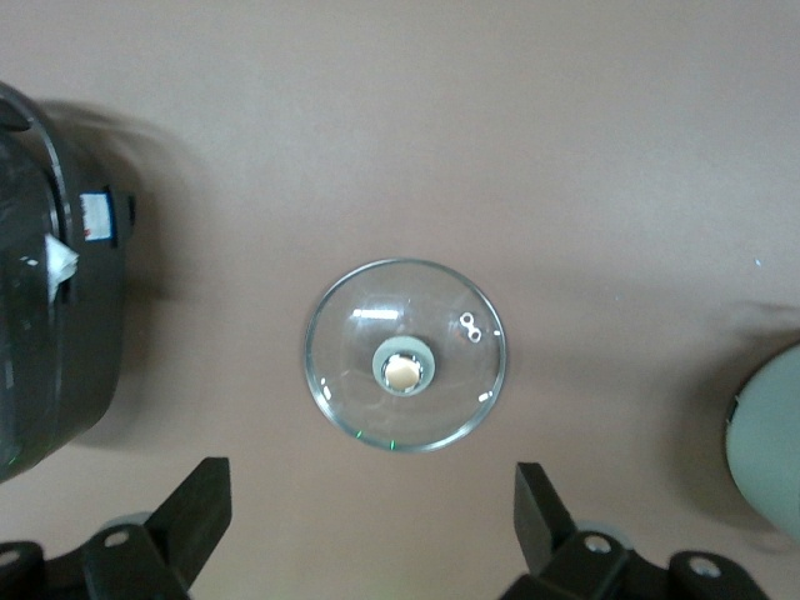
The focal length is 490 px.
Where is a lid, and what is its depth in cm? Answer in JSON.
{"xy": [406, 340], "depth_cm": 55.4}
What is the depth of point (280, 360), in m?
0.593
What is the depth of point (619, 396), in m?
0.583
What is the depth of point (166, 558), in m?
0.112
